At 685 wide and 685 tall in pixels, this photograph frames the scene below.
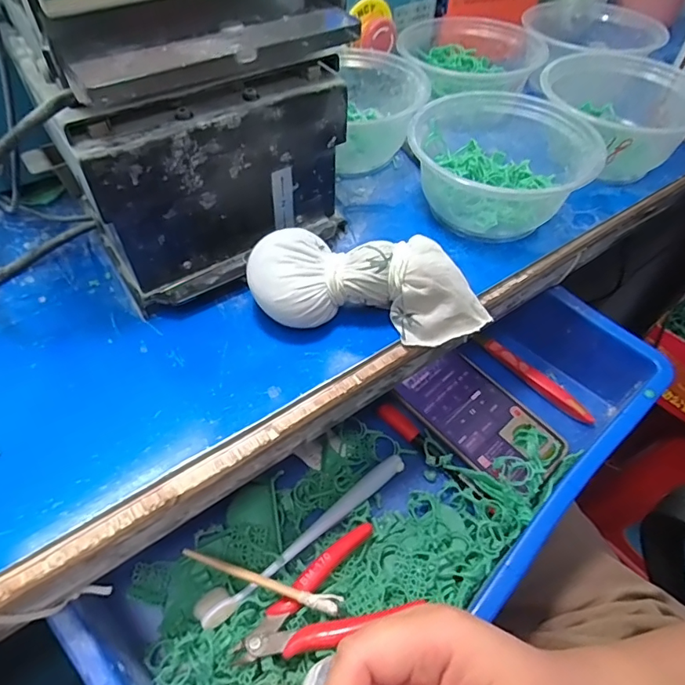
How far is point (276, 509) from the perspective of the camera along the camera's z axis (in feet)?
1.200

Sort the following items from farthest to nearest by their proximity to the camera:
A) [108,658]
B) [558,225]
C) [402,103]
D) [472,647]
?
[402,103] > [558,225] > [108,658] > [472,647]

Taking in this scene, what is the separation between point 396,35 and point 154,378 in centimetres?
38.4

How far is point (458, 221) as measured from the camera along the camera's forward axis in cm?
36.3

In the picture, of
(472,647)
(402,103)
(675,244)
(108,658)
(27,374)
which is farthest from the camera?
(675,244)

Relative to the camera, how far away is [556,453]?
401mm

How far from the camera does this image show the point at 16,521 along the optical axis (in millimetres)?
240

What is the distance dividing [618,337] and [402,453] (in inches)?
7.88

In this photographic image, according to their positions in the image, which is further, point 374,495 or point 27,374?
point 374,495

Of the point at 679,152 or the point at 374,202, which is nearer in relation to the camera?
the point at 374,202

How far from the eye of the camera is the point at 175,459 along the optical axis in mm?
260

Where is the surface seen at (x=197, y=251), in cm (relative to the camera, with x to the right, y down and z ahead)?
(-9.4, -5.9, 31.7)

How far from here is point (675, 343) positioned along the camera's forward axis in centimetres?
57.1

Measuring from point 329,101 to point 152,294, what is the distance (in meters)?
0.161

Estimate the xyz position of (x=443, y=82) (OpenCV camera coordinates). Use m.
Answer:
(0.093, -0.240, 0.453)

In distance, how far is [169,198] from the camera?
0.903 ft

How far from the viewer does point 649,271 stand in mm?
911

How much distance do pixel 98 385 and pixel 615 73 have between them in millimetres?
496

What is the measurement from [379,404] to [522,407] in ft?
0.412

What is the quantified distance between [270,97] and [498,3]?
38.0cm

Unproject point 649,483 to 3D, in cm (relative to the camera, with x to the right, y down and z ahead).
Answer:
(44.2, 20.4, 70.6)

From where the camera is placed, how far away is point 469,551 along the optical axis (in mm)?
353

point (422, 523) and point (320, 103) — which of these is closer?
point (320, 103)
